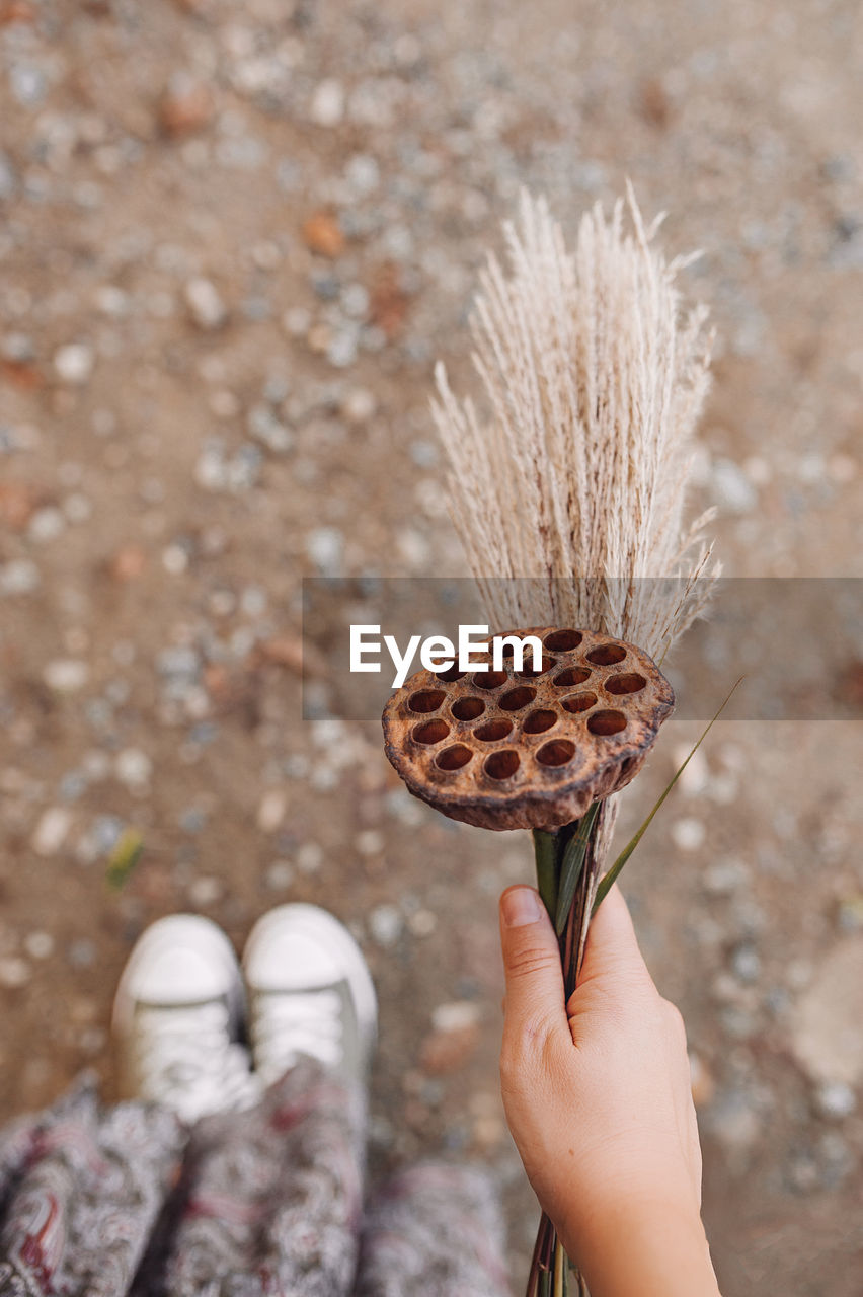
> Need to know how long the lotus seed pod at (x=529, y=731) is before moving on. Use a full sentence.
The actual length of the lotus seed pod at (x=529, y=731) is close to 101 millimeters.
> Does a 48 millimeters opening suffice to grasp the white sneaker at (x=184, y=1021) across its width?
no
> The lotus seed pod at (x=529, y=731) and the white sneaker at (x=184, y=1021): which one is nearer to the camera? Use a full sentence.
Of the lotus seed pod at (x=529, y=731) and the white sneaker at (x=184, y=1021), the shallower in depth is the lotus seed pod.
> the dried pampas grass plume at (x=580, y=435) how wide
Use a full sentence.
The real width of the dried pampas grass plume at (x=580, y=435) is roughly 100 millimeters.
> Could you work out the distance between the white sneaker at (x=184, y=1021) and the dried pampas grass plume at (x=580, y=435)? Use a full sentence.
distance from the white sneaker at (x=184, y=1021) to the dried pampas grass plume at (x=580, y=435) is roughly 559 millimeters
